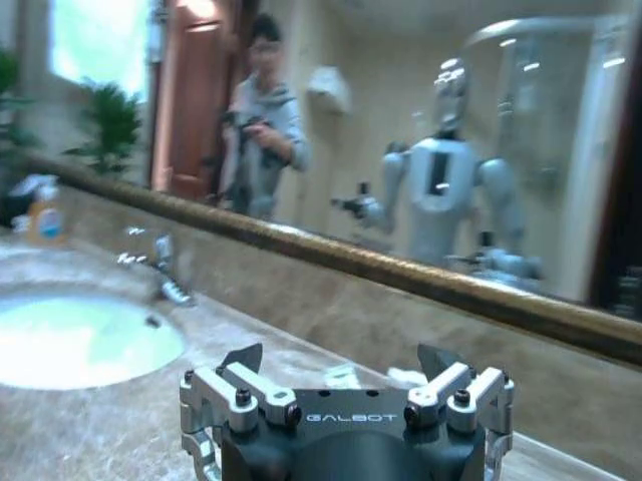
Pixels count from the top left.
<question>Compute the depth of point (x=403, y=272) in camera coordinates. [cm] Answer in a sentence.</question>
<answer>Along the camera's viewing axis, point (x=403, y=272) is 61.0 centimetres out.</answer>
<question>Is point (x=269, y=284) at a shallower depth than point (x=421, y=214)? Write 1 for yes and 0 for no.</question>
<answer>1</answer>
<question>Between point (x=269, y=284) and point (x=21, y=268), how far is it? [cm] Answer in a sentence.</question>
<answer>A straight line from point (x=21, y=268) to point (x=269, y=284) would be 63.9 centimetres long.</answer>
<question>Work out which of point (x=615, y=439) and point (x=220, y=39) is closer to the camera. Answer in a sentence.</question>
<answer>Looking at point (x=615, y=439) and point (x=220, y=39), the camera sits closer to point (x=615, y=439).</answer>
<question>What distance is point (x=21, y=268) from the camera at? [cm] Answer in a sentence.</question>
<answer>From the viewpoint of this photo, point (x=21, y=268) is 81.7 centimetres away.</answer>
